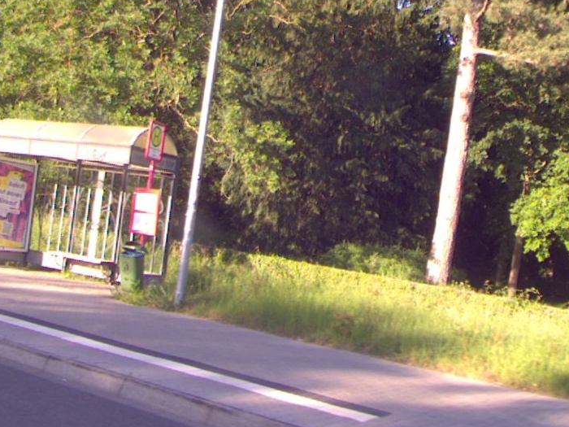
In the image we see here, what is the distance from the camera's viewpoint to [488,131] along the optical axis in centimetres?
4196

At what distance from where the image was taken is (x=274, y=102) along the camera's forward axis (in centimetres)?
3822

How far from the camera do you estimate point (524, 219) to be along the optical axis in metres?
35.7

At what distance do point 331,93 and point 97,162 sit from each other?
88.2ft

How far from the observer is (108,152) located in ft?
47.2

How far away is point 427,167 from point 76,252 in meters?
30.2

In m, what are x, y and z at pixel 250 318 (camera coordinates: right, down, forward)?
(-0.51, 1.54, 12.16)

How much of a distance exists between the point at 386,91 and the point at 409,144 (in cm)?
281

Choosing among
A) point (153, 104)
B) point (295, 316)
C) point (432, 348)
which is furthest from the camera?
point (153, 104)

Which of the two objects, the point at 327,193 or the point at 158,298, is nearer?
the point at 158,298

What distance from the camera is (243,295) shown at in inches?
528

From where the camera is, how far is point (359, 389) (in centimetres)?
828

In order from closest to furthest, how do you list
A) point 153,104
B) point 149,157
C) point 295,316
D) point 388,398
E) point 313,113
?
1. point 388,398
2. point 295,316
3. point 149,157
4. point 153,104
5. point 313,113

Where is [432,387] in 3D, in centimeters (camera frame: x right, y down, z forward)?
(168, 191, 908)

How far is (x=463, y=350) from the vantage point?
10.8 m

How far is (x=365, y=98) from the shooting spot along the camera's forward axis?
135 ft

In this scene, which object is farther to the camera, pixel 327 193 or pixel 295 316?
pixel 327 193

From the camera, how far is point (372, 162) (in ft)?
127

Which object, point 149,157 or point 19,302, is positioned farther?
point 149,157

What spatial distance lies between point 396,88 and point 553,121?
8311 mm

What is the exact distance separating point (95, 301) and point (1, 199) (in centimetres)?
477

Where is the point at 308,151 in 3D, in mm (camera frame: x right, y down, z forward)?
(1186, -2880, 39054)

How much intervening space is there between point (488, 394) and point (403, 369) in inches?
56.4
